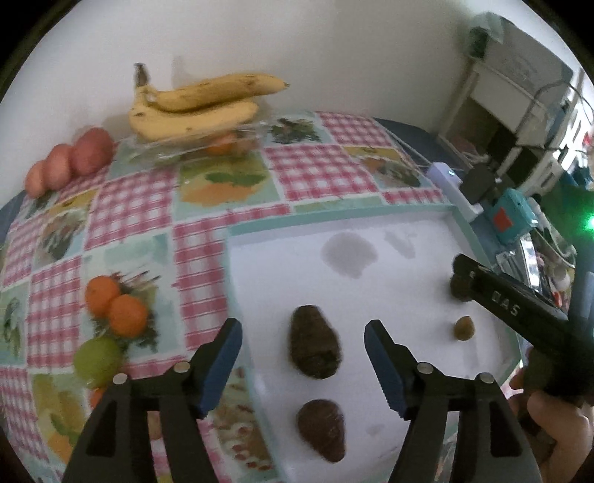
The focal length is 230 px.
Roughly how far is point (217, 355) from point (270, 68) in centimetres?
41.4

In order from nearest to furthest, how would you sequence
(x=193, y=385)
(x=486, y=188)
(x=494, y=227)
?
(x=193, y=385) → (x=486, y=188) → (x=494, y=227)

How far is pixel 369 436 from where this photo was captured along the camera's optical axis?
140 millimetres

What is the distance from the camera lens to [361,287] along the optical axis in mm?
203

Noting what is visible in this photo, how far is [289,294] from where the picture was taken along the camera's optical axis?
18.9cm

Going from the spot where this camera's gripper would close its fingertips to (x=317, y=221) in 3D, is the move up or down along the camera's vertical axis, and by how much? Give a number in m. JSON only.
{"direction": "up", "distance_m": 0.071}

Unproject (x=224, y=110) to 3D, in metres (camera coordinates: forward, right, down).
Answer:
(0.216, -0.091, -0.179)

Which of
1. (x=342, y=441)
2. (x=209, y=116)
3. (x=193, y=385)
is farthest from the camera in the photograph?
(x=209, y=116)

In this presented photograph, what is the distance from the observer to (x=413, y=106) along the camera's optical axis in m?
0.405

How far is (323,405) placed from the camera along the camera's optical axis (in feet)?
0.426

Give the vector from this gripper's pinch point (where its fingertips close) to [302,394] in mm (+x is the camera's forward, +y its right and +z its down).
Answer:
(21, 1, 66)

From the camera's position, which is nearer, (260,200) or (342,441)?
(342,441)

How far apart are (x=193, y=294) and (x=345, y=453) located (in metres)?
0.183

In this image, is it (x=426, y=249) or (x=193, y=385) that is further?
(x=426, y=249)

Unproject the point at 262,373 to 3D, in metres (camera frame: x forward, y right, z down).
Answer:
(0.155, -0.029, 0.084)

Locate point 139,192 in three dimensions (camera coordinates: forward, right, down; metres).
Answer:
(0.215, -0.195, -0.083)

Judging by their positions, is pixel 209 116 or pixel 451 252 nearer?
pixel 209 116

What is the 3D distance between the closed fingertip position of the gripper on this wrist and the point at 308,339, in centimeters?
2.5

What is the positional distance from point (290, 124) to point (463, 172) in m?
0.396

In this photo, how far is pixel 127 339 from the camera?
14.6cm

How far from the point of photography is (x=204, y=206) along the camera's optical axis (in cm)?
21.6

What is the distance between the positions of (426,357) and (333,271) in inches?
4.84

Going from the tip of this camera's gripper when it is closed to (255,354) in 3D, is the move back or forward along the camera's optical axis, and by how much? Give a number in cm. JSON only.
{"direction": "forward", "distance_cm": 3.1}

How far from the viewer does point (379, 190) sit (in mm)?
268

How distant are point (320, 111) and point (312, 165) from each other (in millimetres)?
196

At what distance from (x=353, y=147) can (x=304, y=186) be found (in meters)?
0.149

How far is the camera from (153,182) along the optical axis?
0.227 meters
